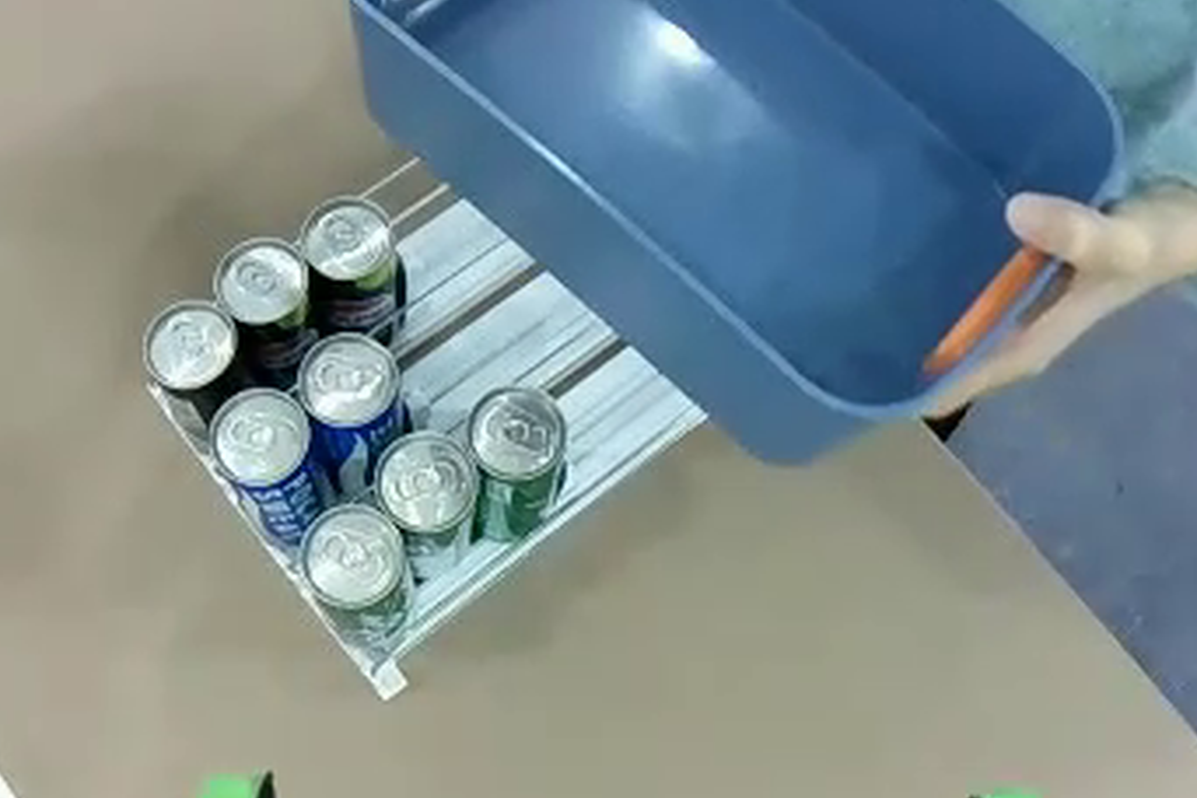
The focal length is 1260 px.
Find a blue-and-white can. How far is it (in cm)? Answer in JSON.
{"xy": [264, 439], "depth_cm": 62.0}
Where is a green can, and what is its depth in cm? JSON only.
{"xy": [348, 554], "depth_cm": 60.8}
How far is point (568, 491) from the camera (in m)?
0.767
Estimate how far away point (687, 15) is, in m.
0.603
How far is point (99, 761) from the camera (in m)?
0.700
